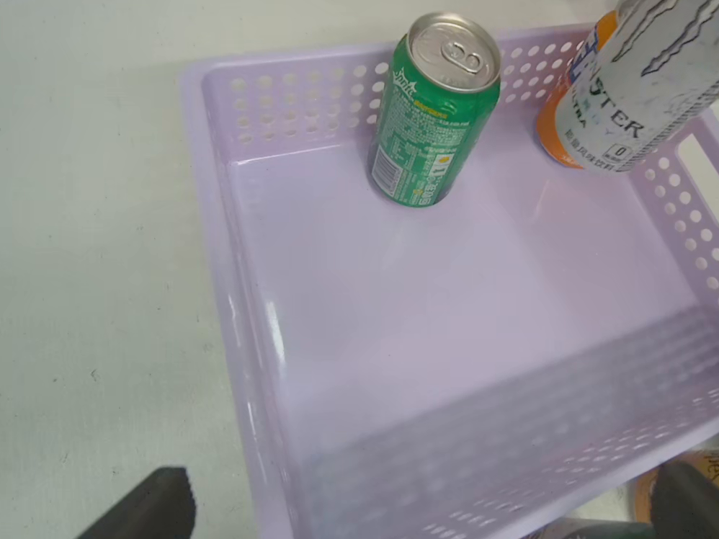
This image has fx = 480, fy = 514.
Input: Which half of the photo would you search to find the silver-grey can at (x=663, y=68), right or left?
Output: right
Input: Does a rightward nudge carry the silver-grey can at (x=663, y=68) away from the centre or toward the centre of the image?
Output: away from the centre
